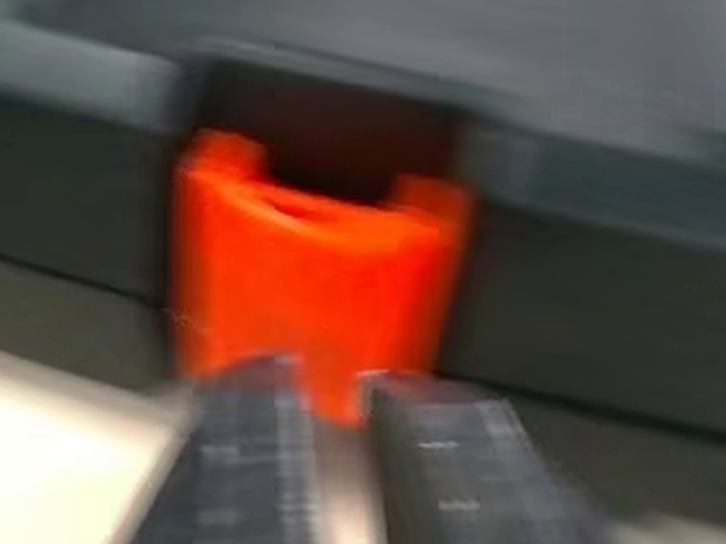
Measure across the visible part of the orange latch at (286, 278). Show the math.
True size: about 3.0 cm
Edge pixels: (176, 255), (445, 312)
Apparent size = sqrt((445 - 176)^2 + (312 - 255)^2) = 275 px
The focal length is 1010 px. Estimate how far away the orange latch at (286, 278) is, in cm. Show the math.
Distance from the camera = focal length * true size / apparent size = 1010 * 3.0 / 275 = 11.0 cm
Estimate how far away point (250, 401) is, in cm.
8.0
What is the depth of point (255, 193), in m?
0.103
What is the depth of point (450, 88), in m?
0.096
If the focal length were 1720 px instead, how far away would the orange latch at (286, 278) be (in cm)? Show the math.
Distance from the camera = focal length * true size / apparent size = 1720 * 3.0 / 275 = 18.8 cm
